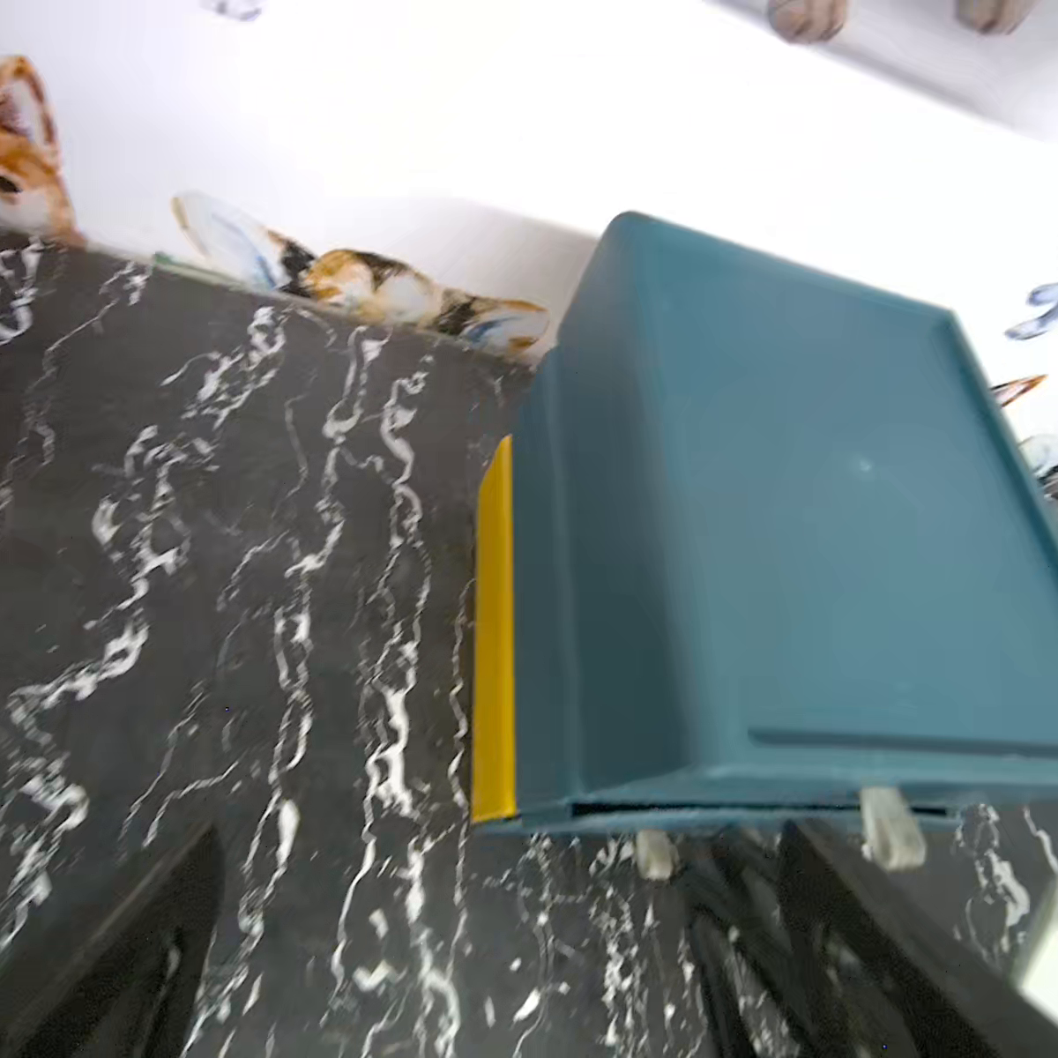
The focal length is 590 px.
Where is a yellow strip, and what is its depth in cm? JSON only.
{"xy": [494, 642], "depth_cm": 32.7}
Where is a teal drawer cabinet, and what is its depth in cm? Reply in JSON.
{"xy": [802, 549], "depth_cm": 19.0}
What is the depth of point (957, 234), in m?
0.43
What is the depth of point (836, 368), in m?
0.24
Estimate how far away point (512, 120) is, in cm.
37.5
